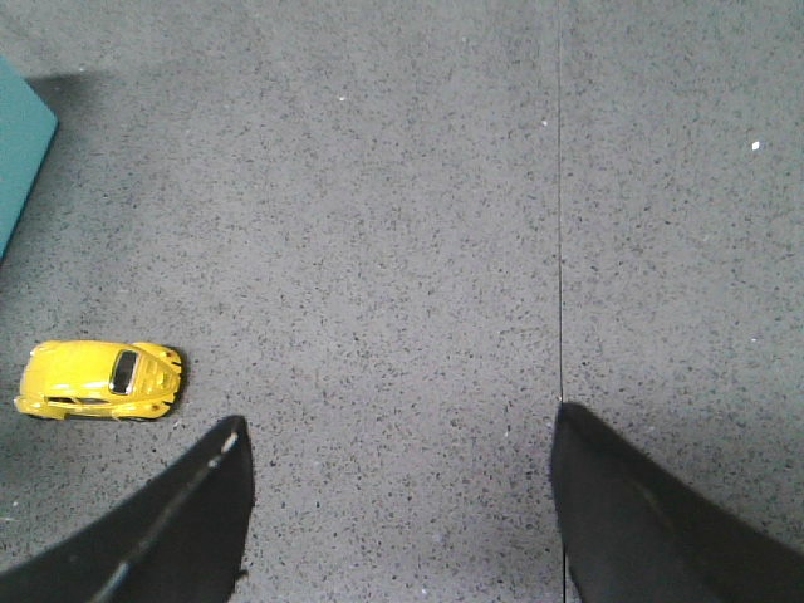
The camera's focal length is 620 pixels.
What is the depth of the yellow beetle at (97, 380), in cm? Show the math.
True size: about 4.5 cm
Edges: (97, 342), (97, 416)
Size in pixels = 416 - 342 = 74 px
Distance from the camera = focal length * true size / size in pixels = 620 * 4.5 / 74 = 37.7 cm
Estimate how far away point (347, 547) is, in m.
0.321
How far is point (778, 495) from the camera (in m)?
0.288
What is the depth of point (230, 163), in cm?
45.7
